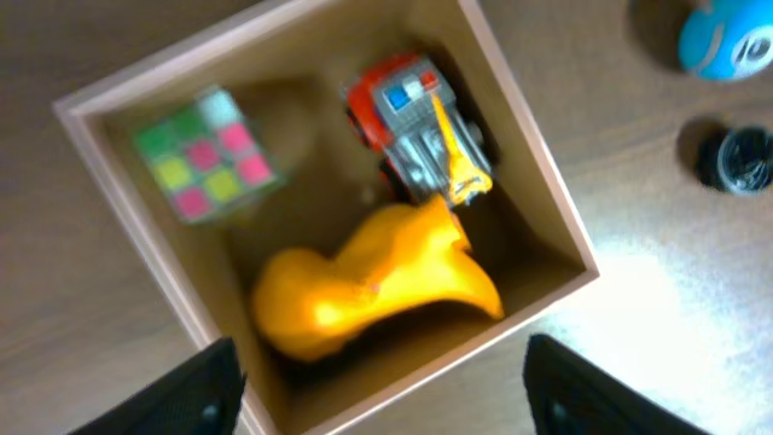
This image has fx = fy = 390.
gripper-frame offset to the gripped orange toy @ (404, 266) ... 0.4 inches right; 1.6 inches down; 4.0 inches forward
